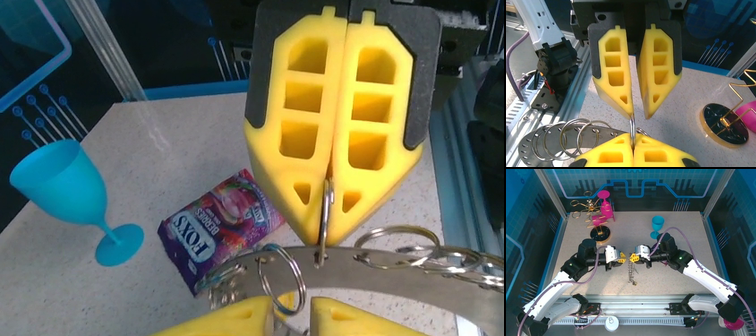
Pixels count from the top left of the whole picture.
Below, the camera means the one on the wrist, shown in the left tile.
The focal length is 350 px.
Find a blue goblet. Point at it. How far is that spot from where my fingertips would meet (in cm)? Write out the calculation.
Where the fingertips would meet: at (291, 315), depth ≈ 9.3 cm
Blue goblet: at (67, 184), depth ≈ 38.6 cm
Ahead = object depth − fingertip depth = 38.6 − 9.3 = 29.3 cm
Right of the fingertips ≈ -24.6 cm
Down from the fingertips ≈ -3.8 cm
Distance = √(ahead² + right² + down²) = √(29.3² + (-24.6)² + (-3.8)²) = 38.4 cm
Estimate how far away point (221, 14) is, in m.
0.126
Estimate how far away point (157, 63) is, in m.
0.824
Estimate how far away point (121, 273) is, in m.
0.478
